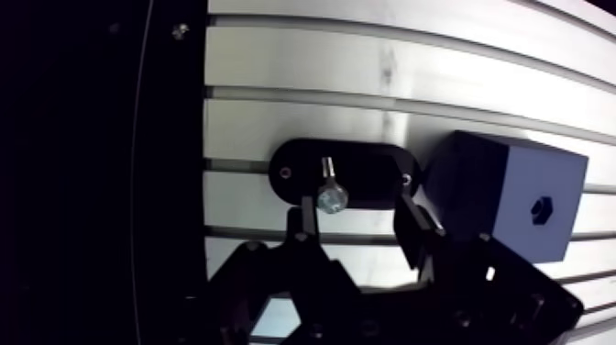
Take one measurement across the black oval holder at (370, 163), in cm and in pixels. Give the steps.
Real size: about 10.4 cm
Edges: (268, 169), (420, 179)
Apparent size = sqrt((420 - 268)^2 + (179 - 169)^2) = 152 px
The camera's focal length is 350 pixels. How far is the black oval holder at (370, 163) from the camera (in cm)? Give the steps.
Depth = focal length * real size / apparent size = 350 * 10.4 / 152 = 23.9 cm
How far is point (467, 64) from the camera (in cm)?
22.4
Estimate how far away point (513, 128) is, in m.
0.237
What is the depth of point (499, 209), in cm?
17.5
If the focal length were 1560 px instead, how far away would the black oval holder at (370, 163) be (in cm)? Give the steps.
Depth = focal length * real size / apparent size = 1560 * 10.4 / 152 = 106.7 cm
